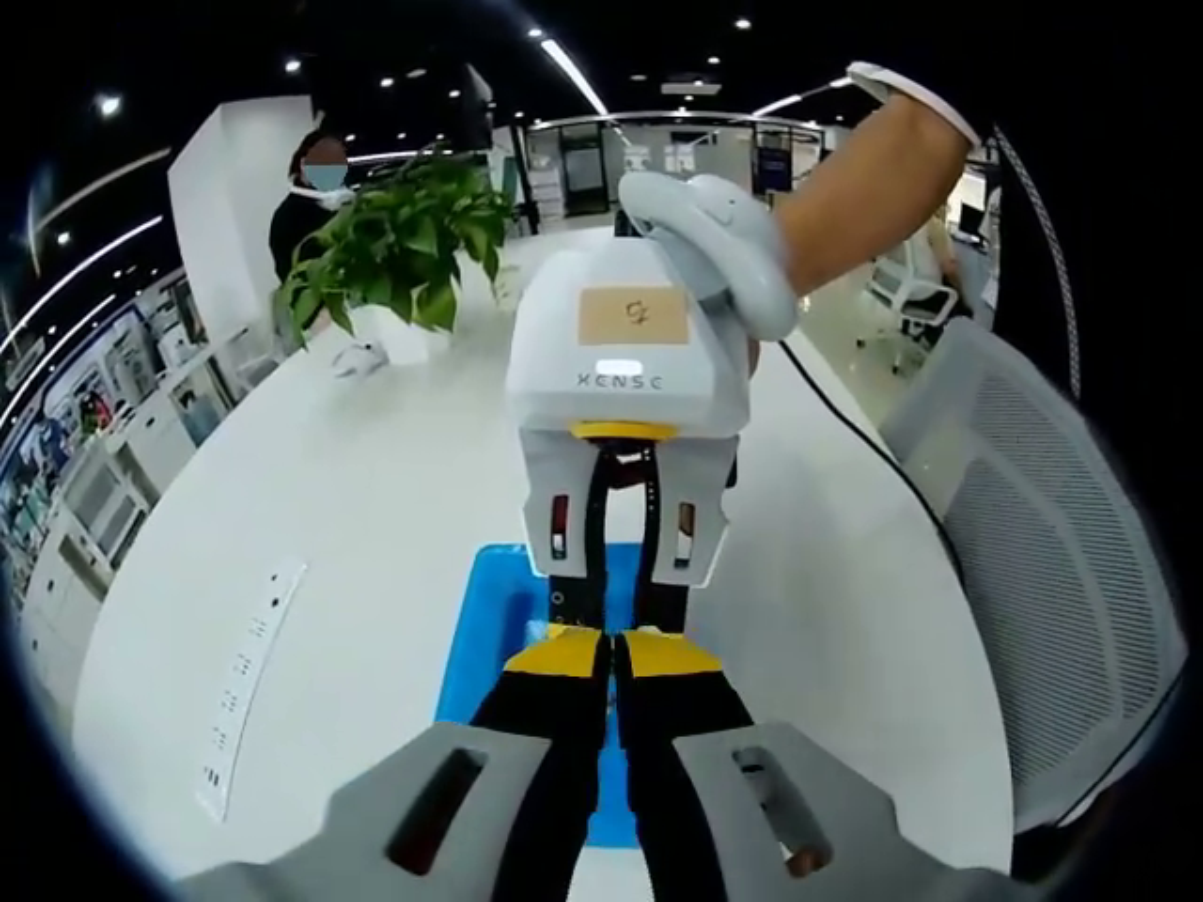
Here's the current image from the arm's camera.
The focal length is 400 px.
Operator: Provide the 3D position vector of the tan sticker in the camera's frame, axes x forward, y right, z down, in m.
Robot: 0.088, 0.009, -0.032
